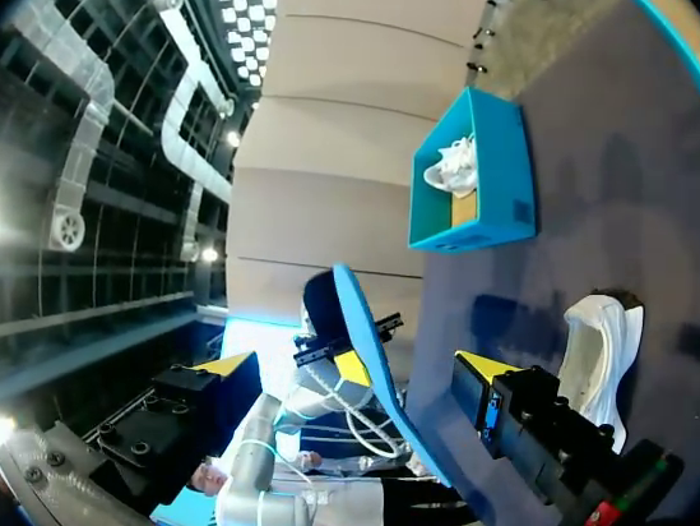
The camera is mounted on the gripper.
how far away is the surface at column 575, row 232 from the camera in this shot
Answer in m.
about 0.32 metres
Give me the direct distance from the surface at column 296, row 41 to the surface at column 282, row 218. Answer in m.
about 1.55 metres
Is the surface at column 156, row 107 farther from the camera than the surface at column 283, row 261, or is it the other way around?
the surface at column 156, row 107
